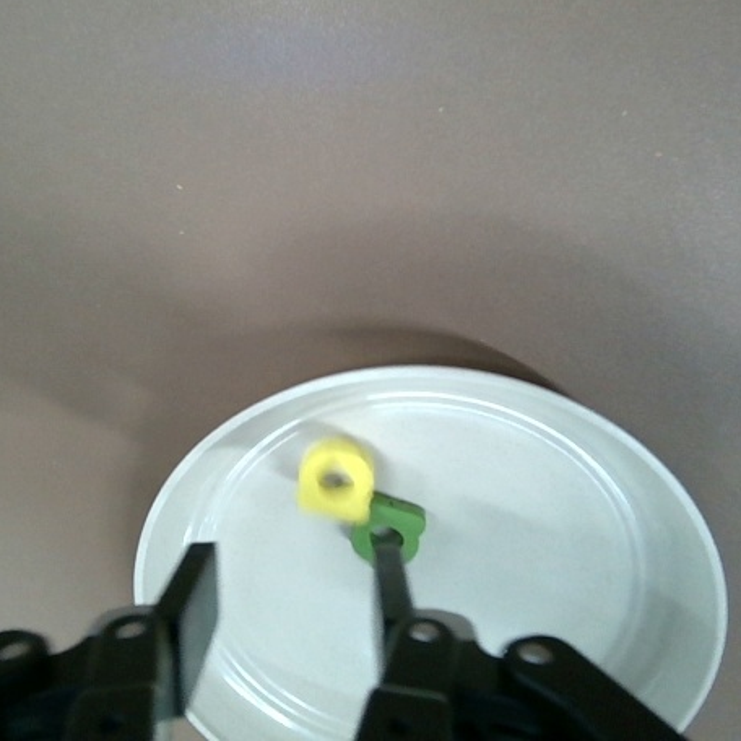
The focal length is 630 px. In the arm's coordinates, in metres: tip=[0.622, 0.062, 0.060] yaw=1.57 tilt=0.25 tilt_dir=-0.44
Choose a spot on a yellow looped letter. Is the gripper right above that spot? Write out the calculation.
Yellow looped letter: pixel (337, 481)
Where the gripper would land: (319, 486)
Gap right in the image ≈ 0.005 m
Gap up in the image ≈ -0.002 m
Image right, in the arm's axes = (cos(yaw), sin(yaw)) = (cos(1.57), sin(1.57)) = (0.001, 1.000)
Image up, in the arm's axes = (-sin(yaw), cos(yaw)) = (-1.000, 0.001)
Move = gap right × image right + gap up × image up = 0.005 × (0.001, 1.000) + (-0.002) × (-1.000, 0.001) = (0.002, 0.005) m
Target = tip + move = (0.622, 0.062) + (0.002, 0.005) = (0.624, 0.067) m
Length of the move = √(0.002² + 0.005²) = 0.005 m
Lined up (within 0.02 m)? 0.005 < 0.02, so yes
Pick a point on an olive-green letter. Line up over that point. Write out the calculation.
Olive-green letter: pixel (394, 525)
Where the gripper would land: (319, 486)
Gap right in the image ≈ 0.025 m
Gap up in the image ≈ -0.017 m
Image right, in the arm's axes = (cos(yaw), sin(yaw)) = (cos(1.57), sin(1.57)) = (0.001, 1.000)
Image up, in the arm's axes = (-sin(yaw), cos(yaw)) = (-1.000, 0.001)
Move = gap right × image right + gap up × image up = 0.025 × (0.001, 1.000) + (-0.017) × (-1.000, 0.001) = (0.017, 0.025) m
Target = tip + move = (0.622, 0.062) + (0.017, 0.025) = (0.639, 0.087) m
Length of the move = √(0.017² + 0.025²) = 0.030 m
Lined up before moving (within 0.02 m)? 0.030 ≥ 0.02, so no
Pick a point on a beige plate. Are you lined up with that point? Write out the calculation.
Beige plate: pixel (580, 528)
Where the gripper would land: (319, 486)
Gap right in the image ≈ 0.088 m
Gap up in the image ≈ -0.017 m
Image right, in the arm's axes = (cos(yaw), sin(yaw)) = (cos(1.57), sin(1.57)) = (0.001, 1.000)
Image up, in the arm's axes = (-sin(yaw), cos(yaw)) = (-1.000, 0.001)
Move = gap right × image right + gap up × image up = 0.088 × (0.001, 1.000) + (-0.017) × (-1.000, 0.001) = (0.017, 0.088) m
Target = tip + move = (0.622, 0.062) + (0.017, 0.088) = (0.639, 0.150) m
Length of the move = √(0.017² + 0.088²) = 0.090 m
Lined up (within 0.02 m)? 0.090 ≥ 0.02, so no
